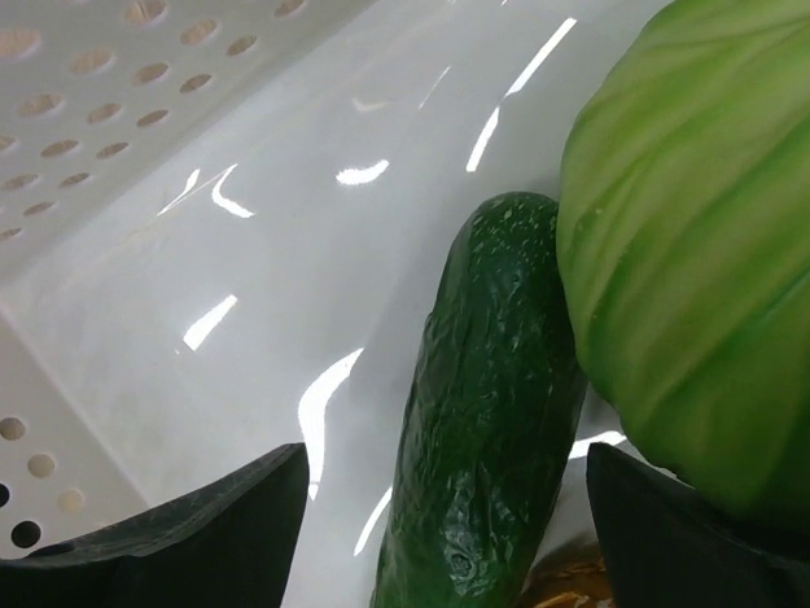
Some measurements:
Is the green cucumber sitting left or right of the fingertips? right
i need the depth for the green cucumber about 122 millimetres
